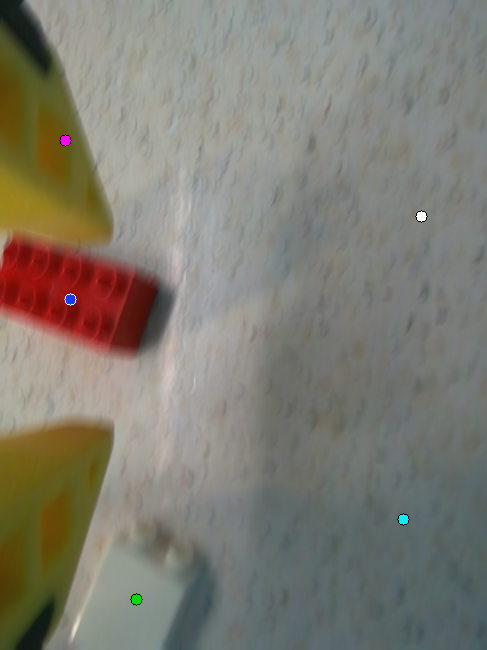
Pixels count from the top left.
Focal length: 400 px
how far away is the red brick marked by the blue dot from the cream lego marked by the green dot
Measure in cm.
10.8
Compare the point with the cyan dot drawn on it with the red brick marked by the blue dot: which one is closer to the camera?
point with the cyan dot drawn on it
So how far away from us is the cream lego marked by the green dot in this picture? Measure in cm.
13.2
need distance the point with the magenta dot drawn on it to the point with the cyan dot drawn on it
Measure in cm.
13.9
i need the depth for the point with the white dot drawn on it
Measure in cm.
13.8
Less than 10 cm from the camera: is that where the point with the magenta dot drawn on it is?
Yes.
